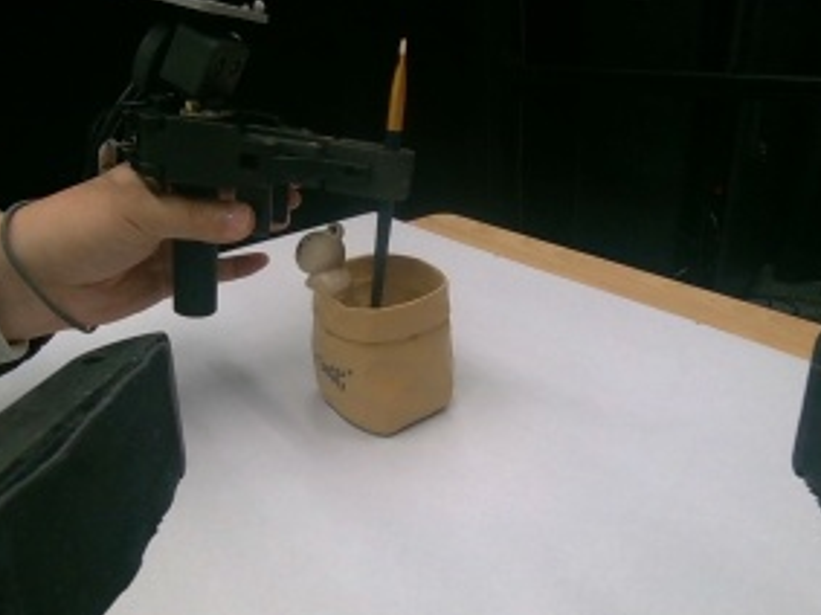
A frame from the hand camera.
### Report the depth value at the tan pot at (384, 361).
Roughly 321 mm

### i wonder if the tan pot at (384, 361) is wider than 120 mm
No

